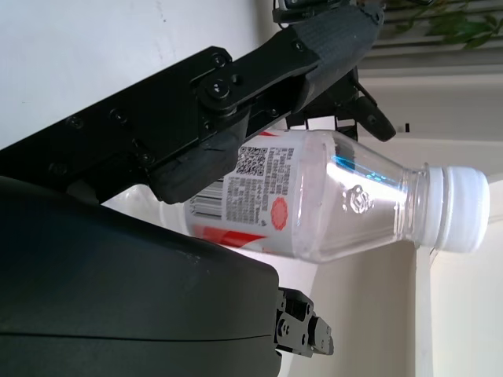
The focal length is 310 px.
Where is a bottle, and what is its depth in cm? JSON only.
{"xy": [360, 190], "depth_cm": 10.9}
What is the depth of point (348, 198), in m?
0.11
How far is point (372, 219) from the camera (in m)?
0.11
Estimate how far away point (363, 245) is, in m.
0.11
